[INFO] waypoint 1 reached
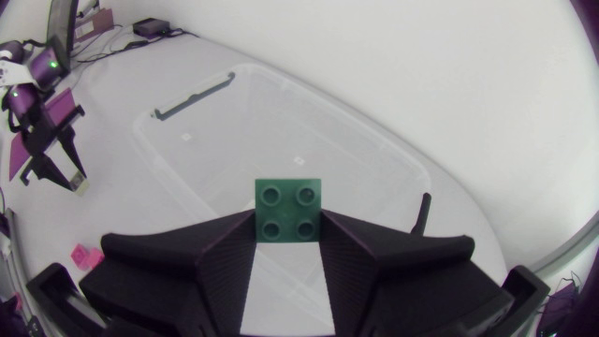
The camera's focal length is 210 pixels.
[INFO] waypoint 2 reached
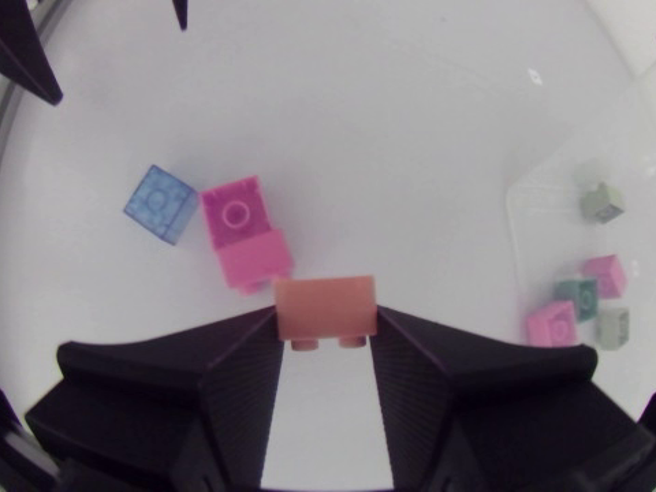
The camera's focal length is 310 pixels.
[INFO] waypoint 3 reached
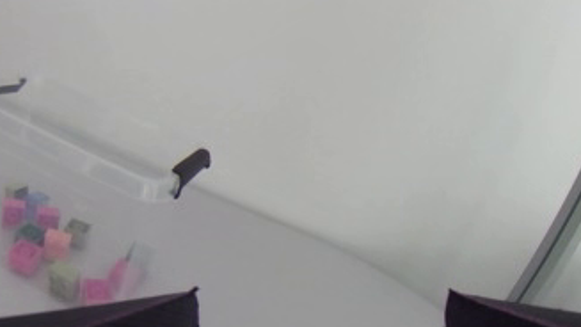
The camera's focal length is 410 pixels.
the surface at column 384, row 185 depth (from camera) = 83.2 centimeters.
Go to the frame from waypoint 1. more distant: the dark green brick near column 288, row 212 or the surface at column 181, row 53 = The surface at column 181, row 53.
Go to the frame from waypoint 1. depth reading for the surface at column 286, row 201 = 9.9 centimeters.
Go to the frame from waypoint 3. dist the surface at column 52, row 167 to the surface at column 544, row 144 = 93.6 centimeters.
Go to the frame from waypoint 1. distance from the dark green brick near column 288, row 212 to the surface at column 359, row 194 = 20.5 centimeters.
